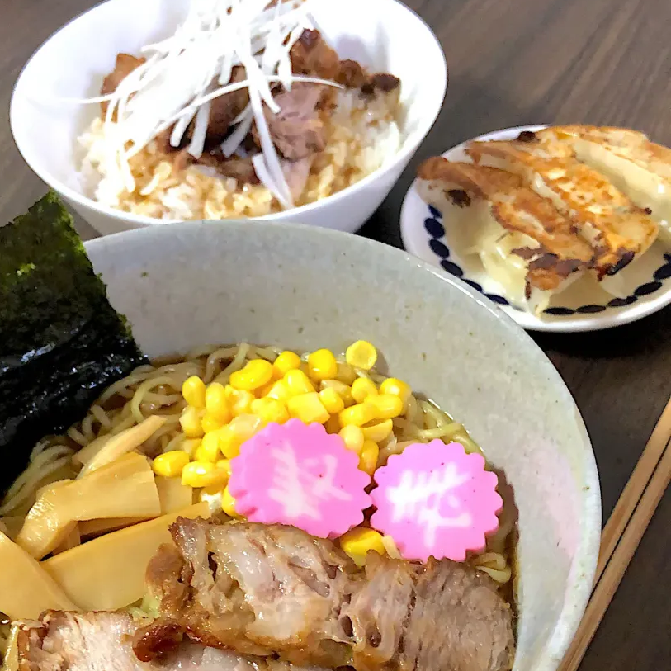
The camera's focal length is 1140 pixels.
Q: what depth is the ceramic bowl @ (153, 21) at
Measure in inches.
A: ~16.2 inches
Q: How wide does the hand have to open to take the scalloped pink garnish @ (300, 479)? Measure in inches.
A: ~1.5 inches
Q: What is the depth value of the gyoza dumpling @ (576, 196)? Measure in inches.
A: ~14.0 inches
Q: Estimate the camera's range to the scalloped pink garnish @ (300, 479). Measure in inches.
A: ~12.2 inches
